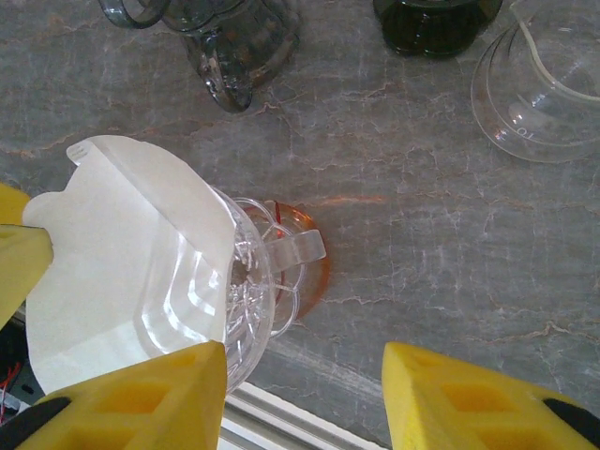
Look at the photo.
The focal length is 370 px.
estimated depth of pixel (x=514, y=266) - 277 millimeters
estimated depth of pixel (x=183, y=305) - 142 millimeters
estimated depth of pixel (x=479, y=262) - 283 millimeters
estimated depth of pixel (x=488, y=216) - 283 millimeters
